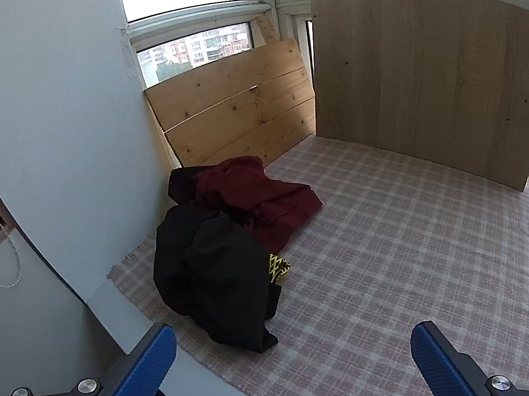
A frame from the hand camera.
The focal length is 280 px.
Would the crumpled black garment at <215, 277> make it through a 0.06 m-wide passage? No
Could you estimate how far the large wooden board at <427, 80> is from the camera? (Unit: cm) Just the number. 48.9
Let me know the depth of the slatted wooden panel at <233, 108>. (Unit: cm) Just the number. 55.1
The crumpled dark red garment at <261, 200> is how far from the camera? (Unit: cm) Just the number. 48.5
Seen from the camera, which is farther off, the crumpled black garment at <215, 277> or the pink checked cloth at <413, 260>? pink checked cloth
